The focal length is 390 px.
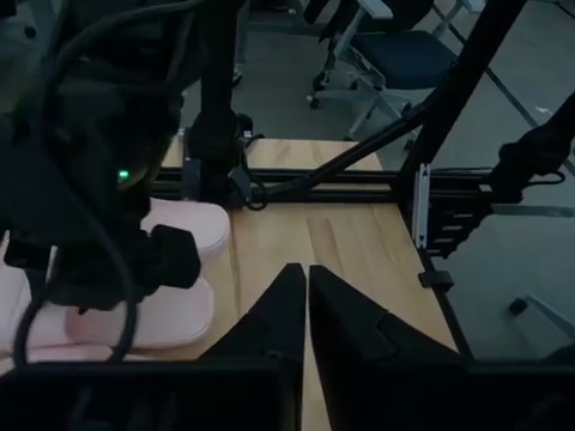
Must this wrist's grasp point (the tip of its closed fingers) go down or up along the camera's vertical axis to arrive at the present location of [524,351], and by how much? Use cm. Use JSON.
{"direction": "down", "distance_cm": 55.3}

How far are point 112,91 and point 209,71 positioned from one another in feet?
1.063

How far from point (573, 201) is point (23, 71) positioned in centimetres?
352.1

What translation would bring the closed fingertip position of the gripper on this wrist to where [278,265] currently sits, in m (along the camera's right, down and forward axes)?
(-0.021, 0.064, 0.546)

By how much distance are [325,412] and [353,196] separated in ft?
1.346

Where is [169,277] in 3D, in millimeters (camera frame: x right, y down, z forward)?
(-99, 52, 321)

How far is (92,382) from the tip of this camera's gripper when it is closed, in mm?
79

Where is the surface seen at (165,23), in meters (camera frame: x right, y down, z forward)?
(-0.073, -0.115, 0.228)

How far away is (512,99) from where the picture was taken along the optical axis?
126.04 inches

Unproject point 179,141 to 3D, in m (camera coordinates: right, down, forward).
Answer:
(-0.225, -0.152, 0.795)

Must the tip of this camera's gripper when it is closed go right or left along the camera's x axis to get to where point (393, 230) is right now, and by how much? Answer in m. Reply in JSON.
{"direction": "right", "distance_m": 0.198}

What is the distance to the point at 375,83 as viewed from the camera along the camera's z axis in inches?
87.46

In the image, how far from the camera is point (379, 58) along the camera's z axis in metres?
2.023

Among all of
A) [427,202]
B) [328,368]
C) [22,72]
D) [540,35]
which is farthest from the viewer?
[540,35]

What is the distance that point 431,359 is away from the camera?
0.059 metres

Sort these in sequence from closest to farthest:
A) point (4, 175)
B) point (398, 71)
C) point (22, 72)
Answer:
point (4, 175)
point (398, 71)
point (22, 72)

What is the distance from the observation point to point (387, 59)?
6.560 feet

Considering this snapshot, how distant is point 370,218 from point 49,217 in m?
0.636

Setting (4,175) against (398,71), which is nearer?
(4,175)

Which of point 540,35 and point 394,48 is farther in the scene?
point 540,35

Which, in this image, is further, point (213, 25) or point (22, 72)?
point (22, 72)

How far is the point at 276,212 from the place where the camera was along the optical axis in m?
0.732

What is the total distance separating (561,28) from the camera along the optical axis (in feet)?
15.127

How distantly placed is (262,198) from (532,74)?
3861 millimetres

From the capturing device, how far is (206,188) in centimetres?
68.7

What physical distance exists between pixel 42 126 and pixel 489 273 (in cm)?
208.2

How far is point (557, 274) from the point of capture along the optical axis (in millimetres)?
1990
